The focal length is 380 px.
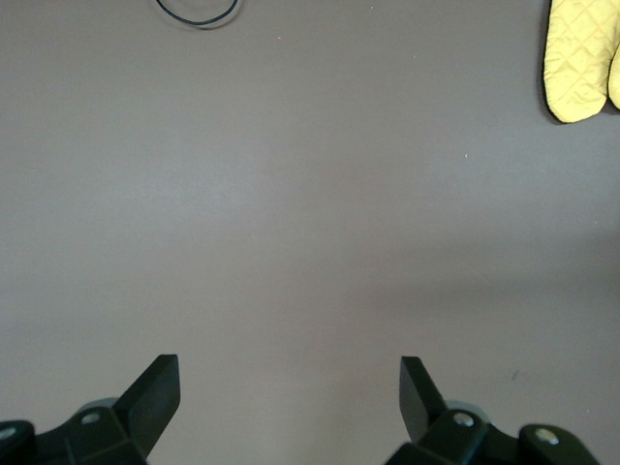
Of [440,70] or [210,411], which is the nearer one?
[440,70]

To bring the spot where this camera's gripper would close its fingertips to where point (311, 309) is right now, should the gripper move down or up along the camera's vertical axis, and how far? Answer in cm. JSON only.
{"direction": "down", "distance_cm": 6.0}

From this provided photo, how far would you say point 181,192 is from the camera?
619mm

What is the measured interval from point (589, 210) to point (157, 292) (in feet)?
2.40

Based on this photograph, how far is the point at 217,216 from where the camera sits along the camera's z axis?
0.62m

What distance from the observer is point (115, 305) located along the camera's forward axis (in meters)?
0.63

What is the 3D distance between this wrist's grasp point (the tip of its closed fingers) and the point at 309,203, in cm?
46.7

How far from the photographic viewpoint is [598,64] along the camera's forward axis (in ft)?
1.92

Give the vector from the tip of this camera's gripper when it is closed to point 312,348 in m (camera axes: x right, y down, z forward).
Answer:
(0.009, 0.126, 0.469)

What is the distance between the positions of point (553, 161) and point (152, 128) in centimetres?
65.9

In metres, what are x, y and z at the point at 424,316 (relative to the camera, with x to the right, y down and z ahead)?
(0.187, 0.133, 0.627)

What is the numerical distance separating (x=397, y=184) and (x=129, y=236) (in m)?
0.45

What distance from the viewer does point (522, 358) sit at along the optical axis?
630mm

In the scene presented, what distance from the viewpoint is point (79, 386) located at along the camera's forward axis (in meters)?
0.64

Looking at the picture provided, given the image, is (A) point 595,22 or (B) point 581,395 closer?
(A) point 595,22

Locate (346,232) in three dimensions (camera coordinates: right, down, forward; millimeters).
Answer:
(55, -8, 619)

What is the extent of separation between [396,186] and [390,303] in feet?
0.64

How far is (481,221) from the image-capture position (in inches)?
24.24

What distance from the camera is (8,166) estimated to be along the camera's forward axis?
0.62m

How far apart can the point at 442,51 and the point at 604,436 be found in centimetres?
70.1

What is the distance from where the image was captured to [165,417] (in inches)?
5.36

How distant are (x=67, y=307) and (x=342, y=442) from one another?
0.53 meters

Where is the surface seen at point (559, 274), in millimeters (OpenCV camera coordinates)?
(410, 63, 620)

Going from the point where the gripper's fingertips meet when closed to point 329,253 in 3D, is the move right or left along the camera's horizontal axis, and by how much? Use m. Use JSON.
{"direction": "right", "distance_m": 0.038}
